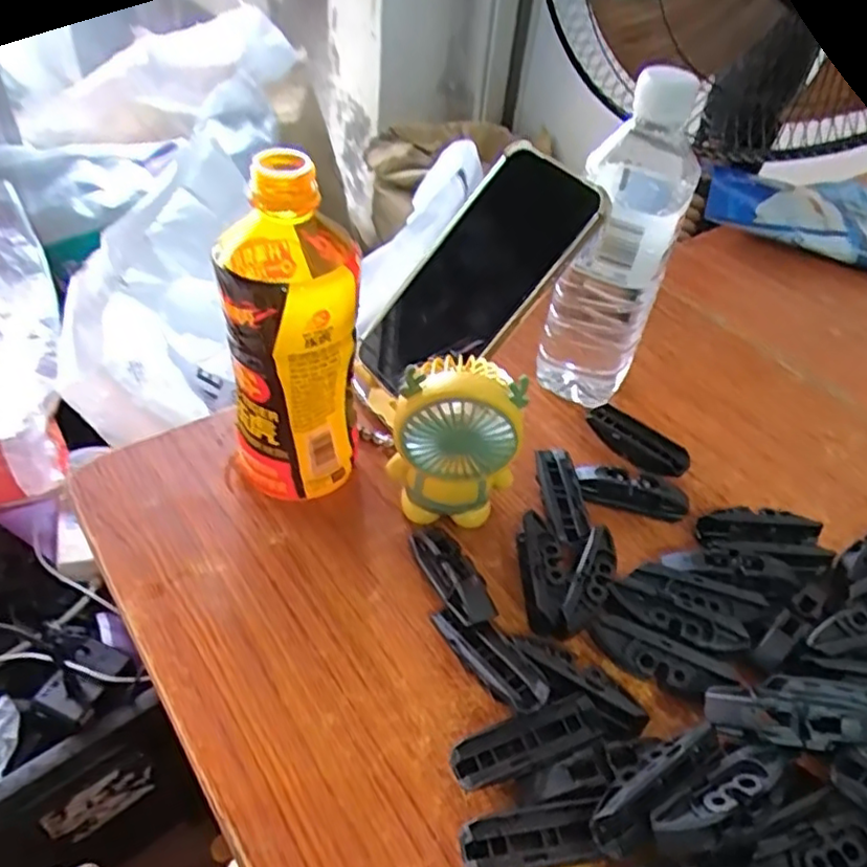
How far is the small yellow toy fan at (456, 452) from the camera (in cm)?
38.3
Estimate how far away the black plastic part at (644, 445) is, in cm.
46.4
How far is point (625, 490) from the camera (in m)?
0.420
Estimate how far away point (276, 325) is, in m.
0.343
